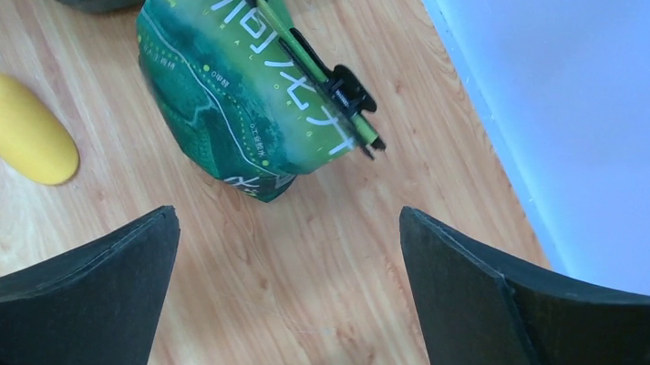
The yellow scoop has a depth from the camera of thirty-three centimetres.
Along the gripper's pointing direction, the green bag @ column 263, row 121 lies ahead of the fingertips by thirteen centimetres.
